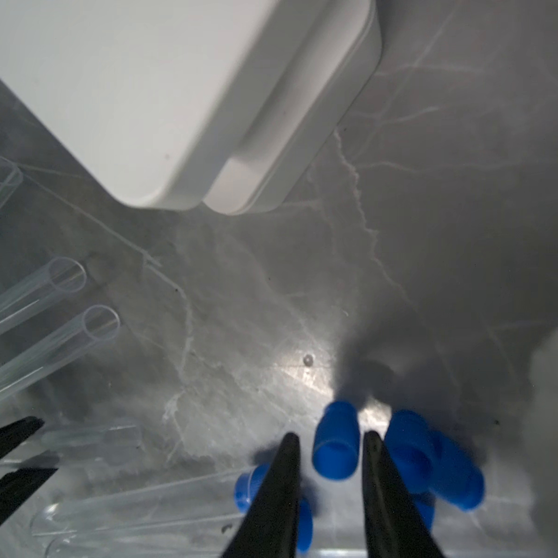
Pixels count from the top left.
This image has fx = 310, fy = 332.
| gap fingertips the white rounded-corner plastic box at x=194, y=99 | 3.6 in |
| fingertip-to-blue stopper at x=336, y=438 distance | 0.2 in |
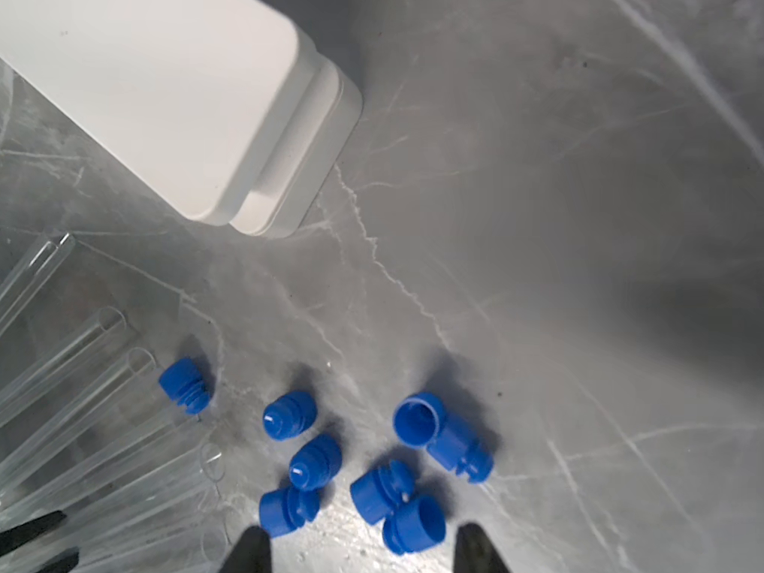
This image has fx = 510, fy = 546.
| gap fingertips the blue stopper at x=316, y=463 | 3.6 in |
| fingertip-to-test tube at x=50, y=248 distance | 9.3 in |
